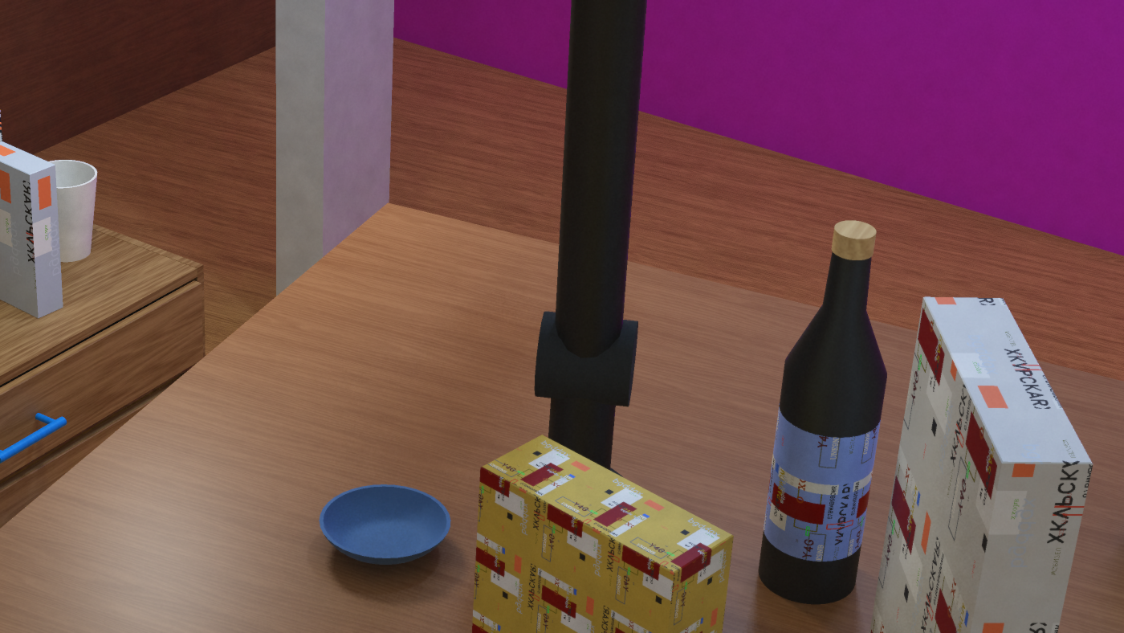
Relative to the camera, point (938, 525) sits at a depth of 1.43 meters.
Measured from the camera, the bowl at (384, 524) is 1.71 meters away.
The camera is separated from the bottle at (826, 436) by 1.59 meters.
Of point (810, 87) and point (765, 443), the one with the larger depth is point (810, 87).
The vector from the bottle at (826, 436) to the bowl at (384, 524) has a length of 0.36 meters.
The distance between the lens and point (796, 372) is 1.59 meters.
The z-distance from the camera to point (884, 619) is 1.57 meters.
From where the picture was taken, point (602, 92) is about 1.49 meters away.
